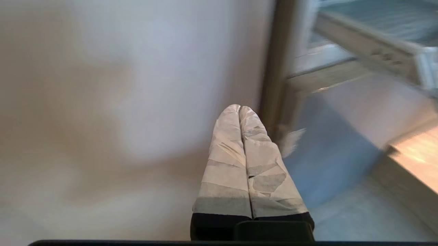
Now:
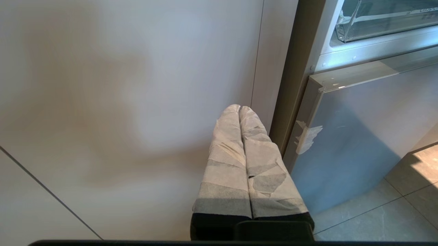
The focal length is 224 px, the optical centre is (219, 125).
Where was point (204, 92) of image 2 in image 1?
[186, 102]
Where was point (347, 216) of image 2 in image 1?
[335, 212]
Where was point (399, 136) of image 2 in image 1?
[378, 131]
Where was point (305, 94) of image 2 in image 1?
[287, 98]
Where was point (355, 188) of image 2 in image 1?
[340, 184]
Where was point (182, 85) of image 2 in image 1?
[163, 97]
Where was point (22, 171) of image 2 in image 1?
out of view
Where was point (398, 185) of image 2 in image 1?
[380, 176]
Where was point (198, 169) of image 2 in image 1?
[185, 180]
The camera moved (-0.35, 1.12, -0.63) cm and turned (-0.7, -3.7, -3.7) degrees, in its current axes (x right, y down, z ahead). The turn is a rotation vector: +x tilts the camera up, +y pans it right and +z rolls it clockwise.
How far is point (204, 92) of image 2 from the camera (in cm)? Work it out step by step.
Same point in image 1: (186, 102)
Lens distortion: small
Without the rotation = (186, 102) rotated by (0.7, 3.7, 3.7) degrees = (202, 98)
Shift in y = 98 - 92 = 6 px, too small to triangulate
Estimated depth ≈ 40.8 cm
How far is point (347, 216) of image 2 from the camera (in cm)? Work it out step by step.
Same point in image 1: (335, 212)
Lens distortion: small
Without the rotation = (335, 212) rotated by (0.7, 3.7, 3.7) degrees = (347, 220)
Shift in y = 220 - 216 = 4 px, too small to triangulate
Estimated depth ≈ 101.6 cm
